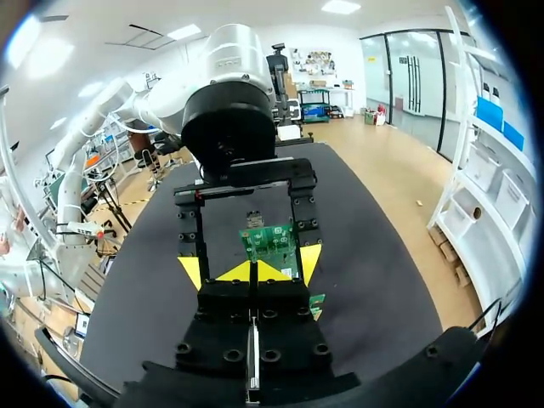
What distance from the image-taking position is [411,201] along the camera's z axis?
1231 millimetres

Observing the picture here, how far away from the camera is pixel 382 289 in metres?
0.209

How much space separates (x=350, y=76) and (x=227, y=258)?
4612mm

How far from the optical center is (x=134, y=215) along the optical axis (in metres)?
1.891

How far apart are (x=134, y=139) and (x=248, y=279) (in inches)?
103.58

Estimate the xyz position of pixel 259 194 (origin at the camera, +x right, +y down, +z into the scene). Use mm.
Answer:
(-3, -11, 474)

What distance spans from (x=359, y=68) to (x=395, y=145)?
2.423m

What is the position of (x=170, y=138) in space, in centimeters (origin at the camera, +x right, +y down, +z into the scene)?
(-110.3, -72.5, 190.7)

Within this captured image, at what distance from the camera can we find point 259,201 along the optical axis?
448 millimetres

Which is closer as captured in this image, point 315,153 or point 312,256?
point 312,256

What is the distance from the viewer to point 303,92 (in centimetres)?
316.0

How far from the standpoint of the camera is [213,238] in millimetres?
372

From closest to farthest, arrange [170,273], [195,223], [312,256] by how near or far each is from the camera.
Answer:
[312,256] → [195,223] → [170,273]

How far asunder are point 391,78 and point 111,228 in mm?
5608

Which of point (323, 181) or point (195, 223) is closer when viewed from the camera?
point (195, 223)

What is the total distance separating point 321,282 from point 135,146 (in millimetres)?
2642

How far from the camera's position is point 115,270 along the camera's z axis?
0.313 m

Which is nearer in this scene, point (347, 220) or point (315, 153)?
point (347, 220)

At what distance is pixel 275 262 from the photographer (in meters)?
0.191

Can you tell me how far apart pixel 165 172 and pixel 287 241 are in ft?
9.832

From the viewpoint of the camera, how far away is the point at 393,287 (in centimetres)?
20.4

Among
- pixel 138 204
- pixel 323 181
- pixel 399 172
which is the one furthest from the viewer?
pixel 138 204

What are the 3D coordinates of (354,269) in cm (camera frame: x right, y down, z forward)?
(15.6, 11.9, 25.6)
